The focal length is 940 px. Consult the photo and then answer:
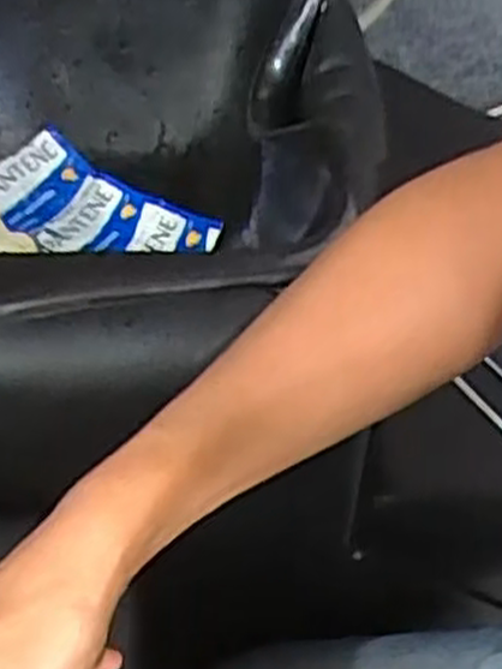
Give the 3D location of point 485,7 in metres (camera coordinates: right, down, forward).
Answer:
(0.230, -0.314, 0.956)

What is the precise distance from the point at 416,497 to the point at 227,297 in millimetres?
202

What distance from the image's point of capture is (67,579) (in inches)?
13.79

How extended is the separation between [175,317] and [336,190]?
18.4 centimetres

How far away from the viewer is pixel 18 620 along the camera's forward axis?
34.0 cm

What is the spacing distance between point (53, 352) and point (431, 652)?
0.322 m

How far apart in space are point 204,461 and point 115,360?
0.108 meters

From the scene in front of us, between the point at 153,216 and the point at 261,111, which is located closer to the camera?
the point at 261,111

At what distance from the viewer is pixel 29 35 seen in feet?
2.556

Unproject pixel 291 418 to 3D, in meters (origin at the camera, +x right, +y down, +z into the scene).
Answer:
(0.017, 0.036, 0.397)

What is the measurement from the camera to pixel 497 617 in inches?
27.27

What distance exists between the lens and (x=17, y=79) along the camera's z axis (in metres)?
0.791

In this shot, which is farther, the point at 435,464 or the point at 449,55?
the point at 449,55

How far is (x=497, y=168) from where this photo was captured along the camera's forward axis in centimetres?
45.4

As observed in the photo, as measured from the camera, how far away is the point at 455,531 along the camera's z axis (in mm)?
614

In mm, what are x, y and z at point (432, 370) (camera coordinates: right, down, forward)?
(83, 17, 427)

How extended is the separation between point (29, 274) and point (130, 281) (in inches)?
2.06

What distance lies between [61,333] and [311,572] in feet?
0.860

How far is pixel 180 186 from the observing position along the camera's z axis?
2.704 feet

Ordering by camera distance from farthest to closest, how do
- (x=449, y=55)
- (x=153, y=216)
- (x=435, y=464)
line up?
(x=449, y=55)
(x=153, y=216)
(x=435, y=464)

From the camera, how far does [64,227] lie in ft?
2.522

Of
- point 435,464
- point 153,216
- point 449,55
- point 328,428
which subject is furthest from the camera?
point 449,55

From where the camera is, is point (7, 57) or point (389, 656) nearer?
point (389, 656)
